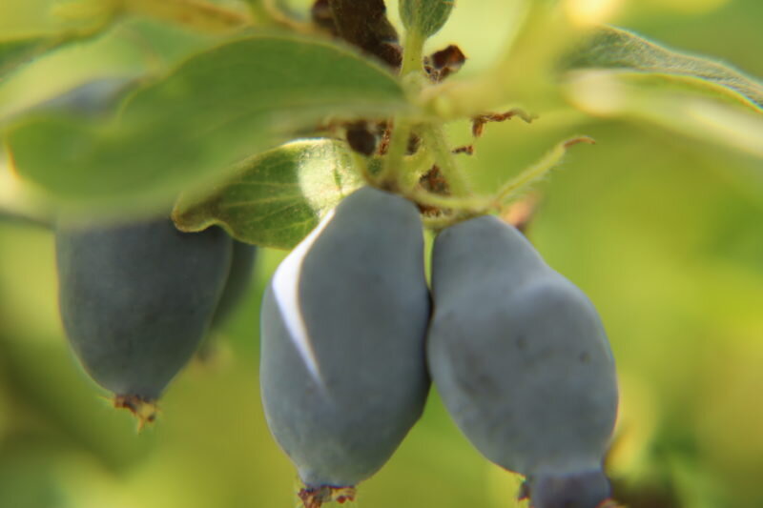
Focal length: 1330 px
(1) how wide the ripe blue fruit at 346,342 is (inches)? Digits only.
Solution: 0.4
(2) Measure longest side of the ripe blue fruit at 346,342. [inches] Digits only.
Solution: 0.7
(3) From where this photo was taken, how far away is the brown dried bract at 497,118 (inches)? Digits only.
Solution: 3.5
